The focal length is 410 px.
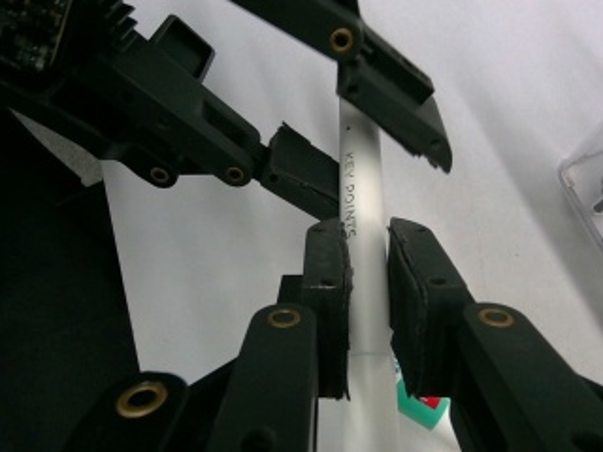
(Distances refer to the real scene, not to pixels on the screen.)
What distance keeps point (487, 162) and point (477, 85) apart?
1.70 inches

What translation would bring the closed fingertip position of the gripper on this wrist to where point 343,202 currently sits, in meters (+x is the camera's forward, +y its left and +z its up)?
(-0.014, 0.007, 0.012)

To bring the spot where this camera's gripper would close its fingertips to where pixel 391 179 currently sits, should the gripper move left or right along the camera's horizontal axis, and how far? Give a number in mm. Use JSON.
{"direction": "right", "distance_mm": 27}

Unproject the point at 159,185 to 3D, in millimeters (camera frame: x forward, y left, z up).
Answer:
(134, 45, 13)

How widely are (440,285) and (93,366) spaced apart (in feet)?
0.674

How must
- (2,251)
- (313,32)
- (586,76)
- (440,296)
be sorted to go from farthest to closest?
(2,251)
(586,76)
(313,32)
(440,296)

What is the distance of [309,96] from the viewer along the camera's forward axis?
220mm

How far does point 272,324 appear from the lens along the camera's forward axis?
2.57 inches

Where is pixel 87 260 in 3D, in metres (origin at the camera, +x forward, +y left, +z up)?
(0.247, 0.124, -0.020)

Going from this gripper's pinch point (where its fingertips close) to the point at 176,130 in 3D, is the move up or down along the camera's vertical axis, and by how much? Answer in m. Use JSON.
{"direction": "up", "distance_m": 0.033}

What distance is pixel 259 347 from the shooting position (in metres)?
0.060

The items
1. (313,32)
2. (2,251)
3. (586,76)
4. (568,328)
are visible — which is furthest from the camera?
(2,251)

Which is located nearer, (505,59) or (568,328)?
(568,328)

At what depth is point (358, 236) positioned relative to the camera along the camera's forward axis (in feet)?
0.300

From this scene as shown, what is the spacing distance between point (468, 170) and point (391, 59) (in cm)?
11.8

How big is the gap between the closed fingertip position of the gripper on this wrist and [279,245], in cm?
9.2

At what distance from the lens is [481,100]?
0.199 meters

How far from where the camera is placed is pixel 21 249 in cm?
25.3

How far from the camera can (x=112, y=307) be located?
0.229 m

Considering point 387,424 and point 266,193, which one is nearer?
point 387,424

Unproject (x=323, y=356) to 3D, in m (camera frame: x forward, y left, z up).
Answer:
(0.073, -0.004, -0.023)

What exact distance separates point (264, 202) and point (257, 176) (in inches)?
3.06

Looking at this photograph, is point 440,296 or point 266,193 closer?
point 440,296

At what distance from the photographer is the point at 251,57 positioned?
0.235 m

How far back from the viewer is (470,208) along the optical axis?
0.186m

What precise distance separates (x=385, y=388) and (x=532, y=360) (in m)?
0.031
